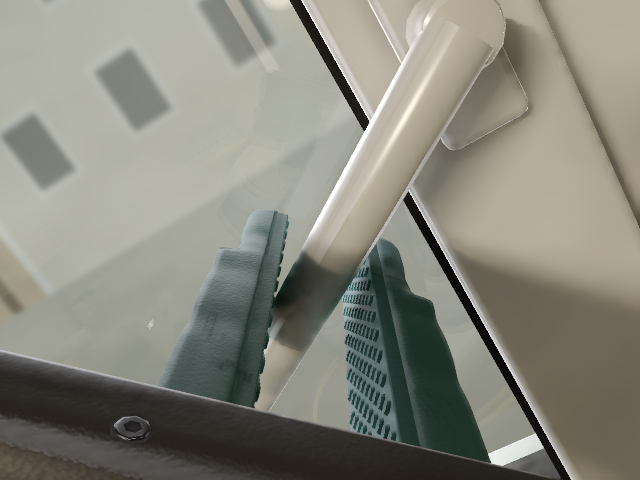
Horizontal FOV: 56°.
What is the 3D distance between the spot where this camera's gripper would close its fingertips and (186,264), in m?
1.934

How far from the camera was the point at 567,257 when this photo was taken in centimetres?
20.7

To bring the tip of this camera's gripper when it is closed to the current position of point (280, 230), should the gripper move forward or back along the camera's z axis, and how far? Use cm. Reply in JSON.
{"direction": "back", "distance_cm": 2.0}

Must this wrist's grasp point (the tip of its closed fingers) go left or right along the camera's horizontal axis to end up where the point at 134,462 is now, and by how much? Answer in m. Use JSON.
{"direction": "left", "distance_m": 0.018}

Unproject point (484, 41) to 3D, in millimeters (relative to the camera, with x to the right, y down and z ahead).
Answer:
(37, -45, 137)

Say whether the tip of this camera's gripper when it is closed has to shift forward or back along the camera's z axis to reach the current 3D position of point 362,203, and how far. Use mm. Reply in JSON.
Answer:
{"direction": "back", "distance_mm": 36}

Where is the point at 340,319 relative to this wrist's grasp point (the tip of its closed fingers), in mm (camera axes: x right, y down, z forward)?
(73, 272, 1930)

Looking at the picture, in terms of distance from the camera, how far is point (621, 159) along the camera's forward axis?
21.6 cm

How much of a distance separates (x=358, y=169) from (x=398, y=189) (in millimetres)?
11

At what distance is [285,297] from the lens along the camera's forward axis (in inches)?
6.46

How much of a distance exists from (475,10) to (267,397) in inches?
4.58

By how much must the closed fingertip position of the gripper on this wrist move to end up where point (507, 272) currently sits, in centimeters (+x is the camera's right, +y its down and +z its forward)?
(6.6, 0.5, 2.4)

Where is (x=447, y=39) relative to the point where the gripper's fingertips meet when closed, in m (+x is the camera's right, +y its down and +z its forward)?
(0.030, -0.051, -0.049)

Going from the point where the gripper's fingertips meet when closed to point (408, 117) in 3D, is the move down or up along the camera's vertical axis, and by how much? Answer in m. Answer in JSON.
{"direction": "up", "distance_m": 0.035}

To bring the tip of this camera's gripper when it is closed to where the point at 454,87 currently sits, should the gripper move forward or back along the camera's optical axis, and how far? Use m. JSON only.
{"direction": "back", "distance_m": 0.045}

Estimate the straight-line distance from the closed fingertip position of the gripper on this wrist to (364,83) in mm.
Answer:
57

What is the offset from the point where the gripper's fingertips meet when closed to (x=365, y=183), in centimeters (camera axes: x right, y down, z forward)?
(1.2, -2.0, -3.7)

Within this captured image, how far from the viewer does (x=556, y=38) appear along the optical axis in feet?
0.667

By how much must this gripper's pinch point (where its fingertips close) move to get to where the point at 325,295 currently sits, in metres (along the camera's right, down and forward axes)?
(0.003, 0.009, -0.025)
